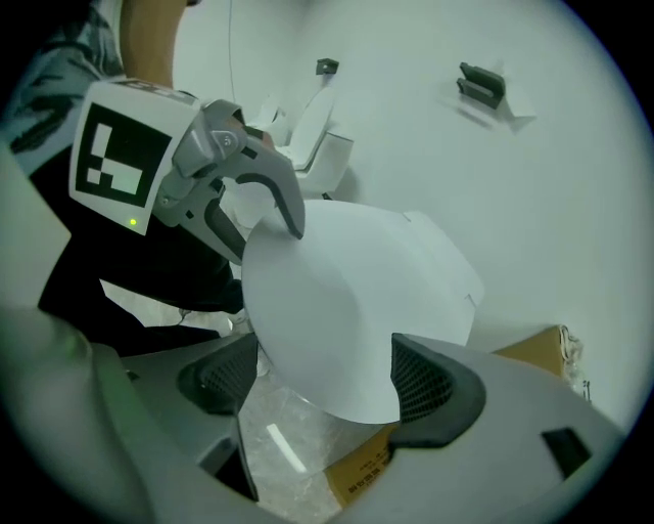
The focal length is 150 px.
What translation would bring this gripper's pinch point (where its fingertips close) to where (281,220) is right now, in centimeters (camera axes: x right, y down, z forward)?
(-4.6, -10.1, 7.6)

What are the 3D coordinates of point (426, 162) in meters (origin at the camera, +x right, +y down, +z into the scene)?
(0.453, -0.434, 0.550)

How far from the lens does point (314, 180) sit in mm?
746

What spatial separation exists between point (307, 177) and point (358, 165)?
38.6 centimetres

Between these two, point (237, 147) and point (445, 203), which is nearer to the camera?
point (237, 147)

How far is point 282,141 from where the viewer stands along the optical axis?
3.072 ft

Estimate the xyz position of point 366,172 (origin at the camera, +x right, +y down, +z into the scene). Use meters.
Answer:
(0.249, -0.524, 0.843)

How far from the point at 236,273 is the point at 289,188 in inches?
29.00

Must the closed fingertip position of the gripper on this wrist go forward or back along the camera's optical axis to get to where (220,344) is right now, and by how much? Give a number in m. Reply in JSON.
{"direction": "back", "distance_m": 0.042}

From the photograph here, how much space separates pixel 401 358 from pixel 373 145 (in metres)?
1.000

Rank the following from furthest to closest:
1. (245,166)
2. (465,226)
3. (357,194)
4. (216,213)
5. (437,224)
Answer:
(357,194) > (437,224) > (465,226) > (216,213) > (245,166)

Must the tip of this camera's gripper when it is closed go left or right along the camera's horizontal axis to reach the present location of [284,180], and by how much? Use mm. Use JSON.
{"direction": "left", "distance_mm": 28}

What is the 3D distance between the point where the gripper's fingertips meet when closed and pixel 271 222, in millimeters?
132

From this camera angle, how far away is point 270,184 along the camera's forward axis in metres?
0.124

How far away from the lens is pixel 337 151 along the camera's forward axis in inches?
26.26

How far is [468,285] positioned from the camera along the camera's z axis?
374mm

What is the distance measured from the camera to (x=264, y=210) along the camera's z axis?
2.732ft

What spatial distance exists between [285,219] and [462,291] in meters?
0.502

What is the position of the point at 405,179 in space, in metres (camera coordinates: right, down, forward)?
(0.396, -0.396, 0.665)

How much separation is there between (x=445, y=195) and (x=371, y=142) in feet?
1.689

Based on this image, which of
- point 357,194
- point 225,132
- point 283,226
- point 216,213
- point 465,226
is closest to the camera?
point 225,132

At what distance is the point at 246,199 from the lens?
2.495 ft

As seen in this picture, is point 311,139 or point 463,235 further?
point 311,139

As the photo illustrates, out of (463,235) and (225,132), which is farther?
(463,235)

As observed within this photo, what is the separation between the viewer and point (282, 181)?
0.403 feet

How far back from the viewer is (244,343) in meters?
0.077

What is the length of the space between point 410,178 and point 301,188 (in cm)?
54.5
